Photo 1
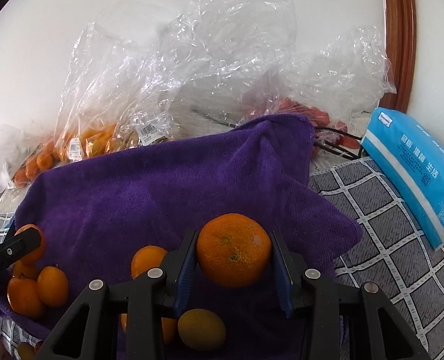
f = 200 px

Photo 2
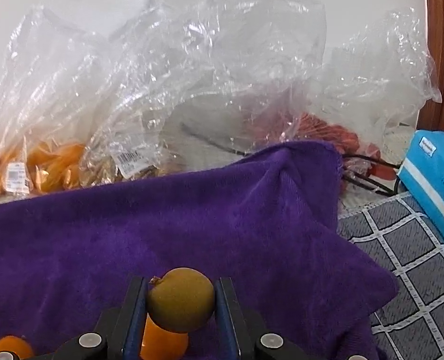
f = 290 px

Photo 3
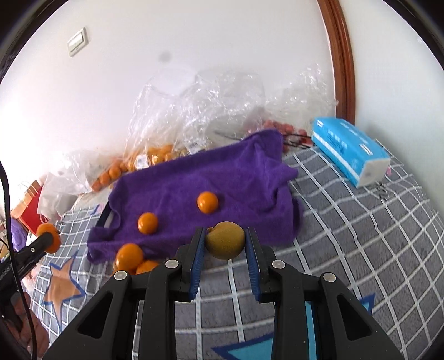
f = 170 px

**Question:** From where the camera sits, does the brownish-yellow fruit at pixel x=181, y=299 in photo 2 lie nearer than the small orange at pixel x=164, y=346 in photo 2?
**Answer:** Yes.

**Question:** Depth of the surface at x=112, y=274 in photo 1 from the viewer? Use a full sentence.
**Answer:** The image puts the surface at x=112, y=274 in photo 1 at a depth of 0.133 m.

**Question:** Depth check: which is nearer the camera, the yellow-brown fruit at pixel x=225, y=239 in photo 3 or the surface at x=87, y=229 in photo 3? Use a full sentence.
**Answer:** Measured from the camera, the closer of the yellow-brown fruit at pixel x=225, y=239 in photo 3 and the surface at x=87, y=229 in photo 3 is the yellow-brown fruit at pixel x=225, y=239 in photo 3.

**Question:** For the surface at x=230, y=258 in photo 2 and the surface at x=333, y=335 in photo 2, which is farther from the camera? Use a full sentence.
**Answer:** Comparing the surface at x=333, y=335 in photo 2 and the surface at x=230, y=258 in photo 2, the more distant object is the surface at x=230, y=258 in photo 2.

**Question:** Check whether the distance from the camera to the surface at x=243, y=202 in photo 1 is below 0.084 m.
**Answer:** No.

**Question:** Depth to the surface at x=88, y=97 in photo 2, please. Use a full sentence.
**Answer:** The surface at x=88, y=97 in photo 2 sits 0.301 m from the camera.

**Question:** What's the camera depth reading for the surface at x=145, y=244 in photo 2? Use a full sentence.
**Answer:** Seen from the camera, the surface at x=145, y=244 in photo 2 lies at a depth of 0.222 m.

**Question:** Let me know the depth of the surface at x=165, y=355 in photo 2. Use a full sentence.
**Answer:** The distance between the lens and the surface at x=165, y=355 in photo 2 is 0.132 m.

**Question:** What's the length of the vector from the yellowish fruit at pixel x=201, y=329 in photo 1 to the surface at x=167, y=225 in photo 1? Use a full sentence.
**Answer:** From the yellowish fruit at pixel x=201, y=329 in photo 1 to the surface at x=167, y=225 in photo 1 it is 0.096 m.

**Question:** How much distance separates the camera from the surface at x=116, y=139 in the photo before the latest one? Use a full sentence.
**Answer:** The range from the camera to the surface at x=116, y=139 in the photo before the latest one is 0.273 m.

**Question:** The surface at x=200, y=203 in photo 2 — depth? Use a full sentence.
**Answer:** Along the camera's viewing axis, the surface at x=200, y=203 in photo 2 is 0.247 m out.

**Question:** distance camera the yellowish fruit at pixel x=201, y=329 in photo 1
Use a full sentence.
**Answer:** The estimated depth of the yellowish fruit at pixel x=201, y=329 in photo 1 from the camera is 0.083 m.

